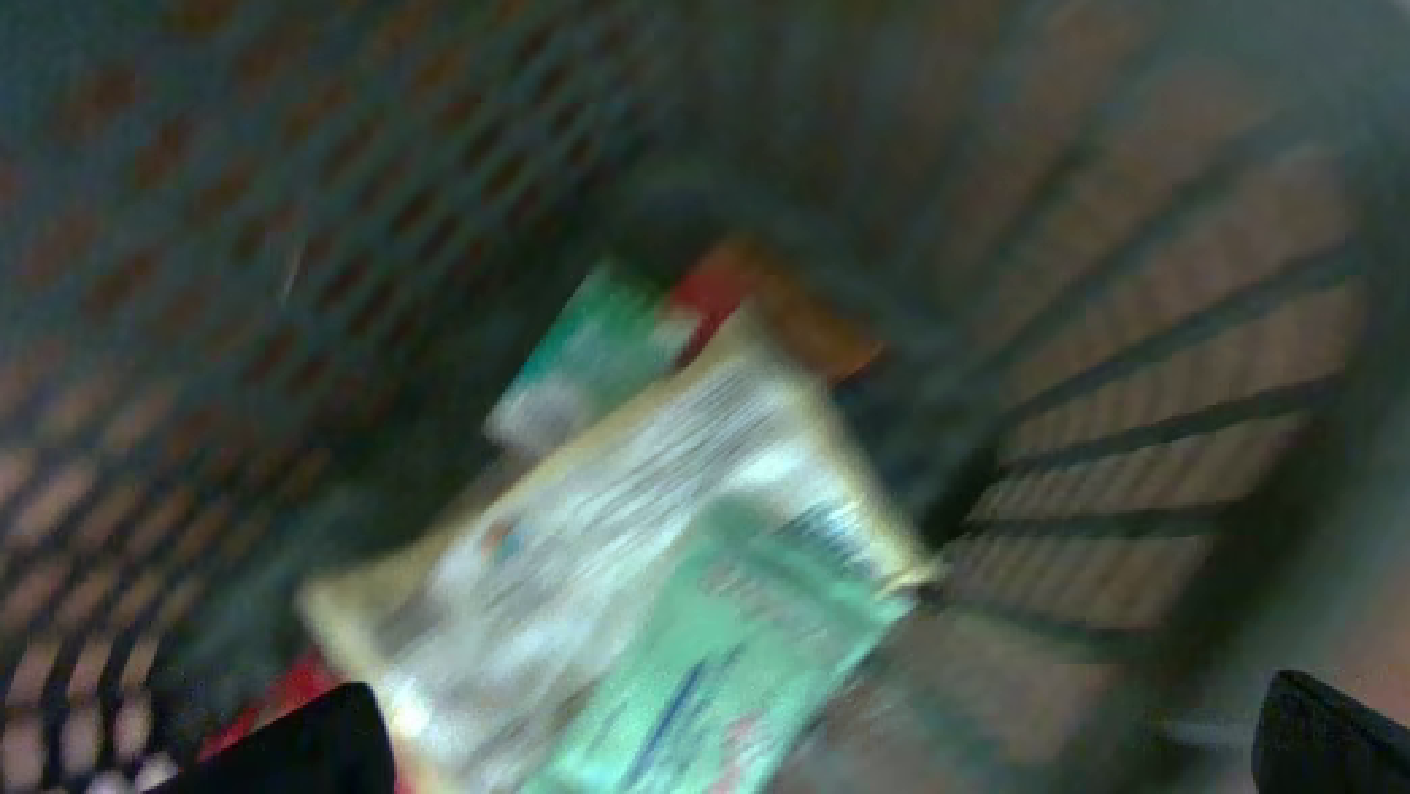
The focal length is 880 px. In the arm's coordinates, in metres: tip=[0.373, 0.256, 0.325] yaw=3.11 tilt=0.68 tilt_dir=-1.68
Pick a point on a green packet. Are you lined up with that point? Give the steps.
Green packet: at (763, 630)
Going straight down, the gripper lands at: (789, 647)
Gap right in the image ≈ -0.009 m
Gap up in the image ≈ 0.006 m
Image right, in the arm's axes = (cos(yaw), sin(yaw)) = (cos(3.11), sin(3.11)) = (-1.000, 0.032)
Image up, in the arm's axes = (-sin(yaw), cos(yaw)) = (-0.032, -1.000)
Move = gap right * image right + gap up * image up = -0.009 * (-1.000, 0.032) + 0.006 * (-0.032, -1.000) = (0.009, -0.006) m
Target = tip + move = (0.373, 0.256) + (0.009, -0.006) = (0.382, 0.250) m
Length of the move = sqrt(0.009^2 + (-0.006)^2) = 0.011 m
Lined up (within 0.02 m)? 0.011 < 0.02, so yes
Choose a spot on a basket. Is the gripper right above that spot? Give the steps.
Basket: at (1106, 149)
Going straight down, the gripper lands at: (789, 647)
Gap right in the image ≈ 0.087 m
Gap up in the image ≈ 0.142 m
Image right, in the arm's axes = (cos(yaw), sin(yaw)) = (cos(3.11), sin(3.11)) = (-1.000, 0.032)
Image up, in the arm's axes = (-sin(yaw), cos(yaw)) = (-0.032, -1.000)
Move = gap right * image right + gap up * image up = 0.087 * (-1.000, 0.032) + 0.142 * (-0.032, -1.000) = (-0.092, -0.139) m
Target = tip + move = (0.373, 0.256) + (-0.092, -0.139) = (0.281, 0.117) m
Length of the move = sqrt((-0.092)^2 + (-0.139)^2) = 0.167 m
Lined up (within 0.02 m)? 0.167 >= 0.02, so no
